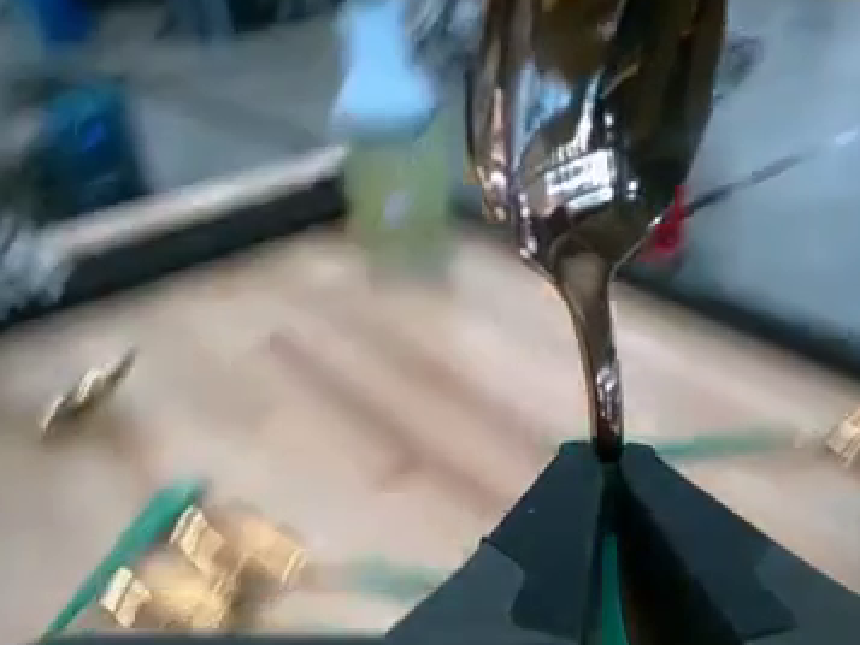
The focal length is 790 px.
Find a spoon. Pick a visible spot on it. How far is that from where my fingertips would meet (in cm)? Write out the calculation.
Where the fingertips would meet: at (612, 478), depth ~ 10.9 cm
Spoon: at (593, 85), depth ~ 9.8 cm
Ahead = object depth - fingertip depth = 9.8 - 10.9 = -1.1 cm
Right of the fingertips ~ -0.3 cm
Down from the fingertips ~ -5.1 cm
Total distance = sqrt(ahead**2 + right**2 + down**2) = sqrt((-1.1)**2 + (-0.3)**2 + (-5.1)**2) = 5.2 cm
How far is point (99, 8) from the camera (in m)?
4.464
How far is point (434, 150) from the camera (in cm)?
54.3
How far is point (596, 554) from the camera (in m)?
0.074
